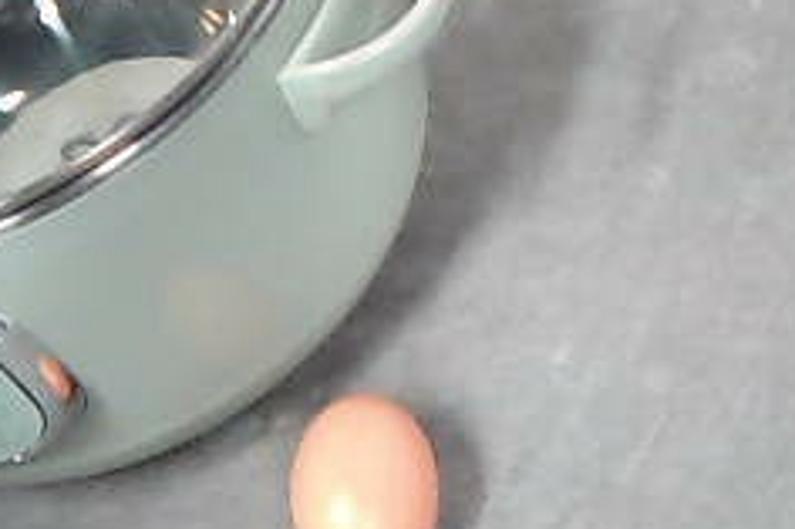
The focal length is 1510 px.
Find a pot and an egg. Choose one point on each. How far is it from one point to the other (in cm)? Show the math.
Pot: at (58, 251), depth: about 38.4 cm
Egg: at (365, 486), depth: about 42.2 cm
Gap across the image: about 9.9 cm
Depth gap = 42.2 - 38.4 = 3.8 cm
Straight-line distance = sqrt(gap across the image^2 + depth gap^2) = sqrt(9.9^2 + 3.8^2) = 10.6 cm
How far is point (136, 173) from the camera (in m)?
0.381
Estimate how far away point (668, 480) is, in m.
0.445
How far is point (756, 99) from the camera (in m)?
0.511
